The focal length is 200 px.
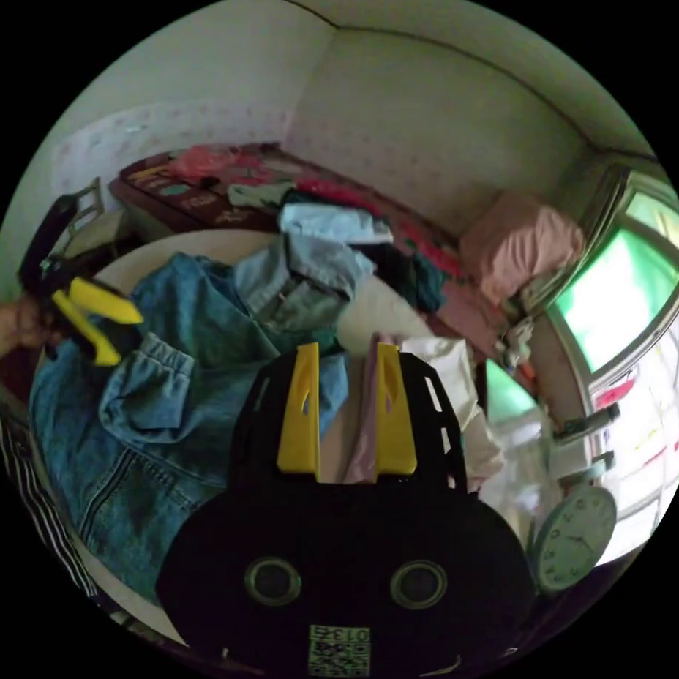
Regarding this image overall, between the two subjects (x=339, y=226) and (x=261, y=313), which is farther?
(x=339, y=226)

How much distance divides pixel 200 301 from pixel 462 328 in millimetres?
943

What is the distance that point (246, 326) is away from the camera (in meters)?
0.358

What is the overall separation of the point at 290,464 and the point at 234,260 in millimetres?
560

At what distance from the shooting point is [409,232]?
4.580 feet

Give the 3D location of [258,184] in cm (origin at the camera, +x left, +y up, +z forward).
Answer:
(53.0, 101.2, 106.0)

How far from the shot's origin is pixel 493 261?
1142 mm

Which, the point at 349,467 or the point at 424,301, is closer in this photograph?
the point at 349,467

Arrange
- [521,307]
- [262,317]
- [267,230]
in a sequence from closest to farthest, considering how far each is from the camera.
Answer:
1. [262,317]
2. [267,230]
3. [521,307]

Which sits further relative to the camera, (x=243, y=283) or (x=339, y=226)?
(x=339, y=226)

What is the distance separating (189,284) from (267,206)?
71.4 cm

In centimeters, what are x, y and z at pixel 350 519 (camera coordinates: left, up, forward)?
(-0.2, -4.5, 3.9)

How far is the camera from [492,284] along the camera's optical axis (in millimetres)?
1197

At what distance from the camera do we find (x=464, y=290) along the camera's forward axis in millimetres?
1119

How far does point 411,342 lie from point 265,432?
0.335 m

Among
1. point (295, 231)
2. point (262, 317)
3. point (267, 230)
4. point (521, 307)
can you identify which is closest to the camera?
point (262, 317)

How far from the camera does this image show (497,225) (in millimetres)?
1207

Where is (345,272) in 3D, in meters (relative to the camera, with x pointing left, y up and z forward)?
(-0.016, 0.178, 0.527)

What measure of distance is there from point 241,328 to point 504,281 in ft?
5.349

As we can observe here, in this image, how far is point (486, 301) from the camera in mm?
1174

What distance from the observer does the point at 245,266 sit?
433 mm

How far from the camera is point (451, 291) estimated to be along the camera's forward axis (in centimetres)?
101.6

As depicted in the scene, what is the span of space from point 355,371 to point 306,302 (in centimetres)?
18.5
